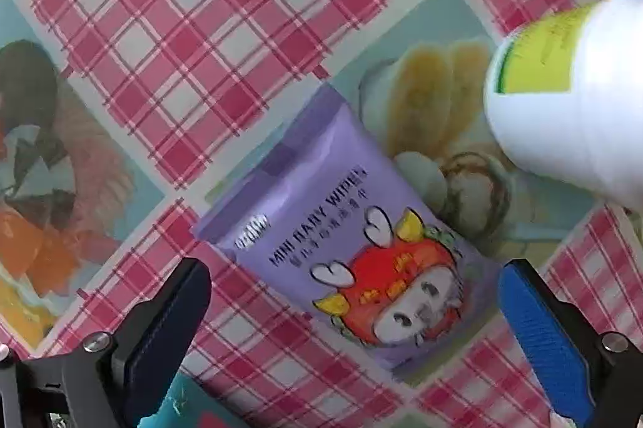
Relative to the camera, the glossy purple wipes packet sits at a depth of 11 centimetres.
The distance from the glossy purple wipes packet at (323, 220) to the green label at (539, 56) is 8 centimetres.
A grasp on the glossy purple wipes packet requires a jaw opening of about 5 centimetres.
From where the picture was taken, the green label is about 9 centimetres away.
